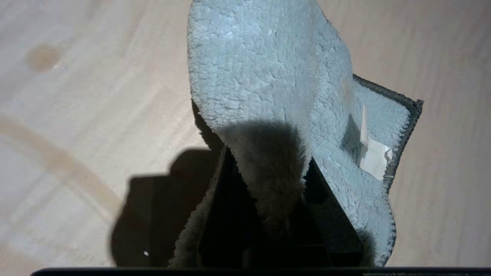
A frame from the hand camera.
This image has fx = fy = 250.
Operator: How wide should I open the fingers to get around the brown drop at pixel 43,56?
Robot: 1.4cm
Operator: Say the depth of the brown drop at pixel 43,56.
Options: 20.2cm | 35.1cm | 61.0cm | 11.6cm
Robot: 11.6cm
